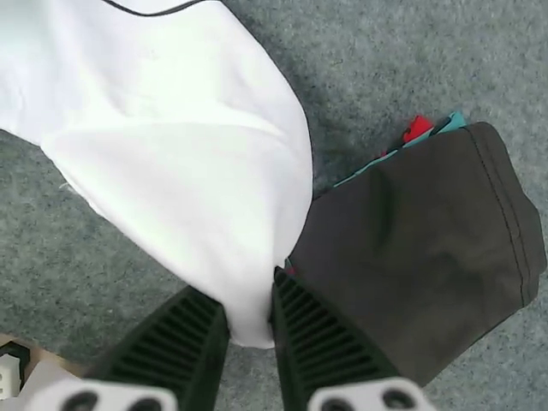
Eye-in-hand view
the point at (87,384) vs the point at (455,132) nearer - The point at (87,384).
the dark shirt at (411,248) depth estimate - 0.269 m.
front-most of the point at (299,76), the point at (15,233) - The point at (15,233).
deeper of the point at (64,392) and the point at (485,297) - The point at (485,297).
the point at (513,130) depth estimate - 0.351 m.
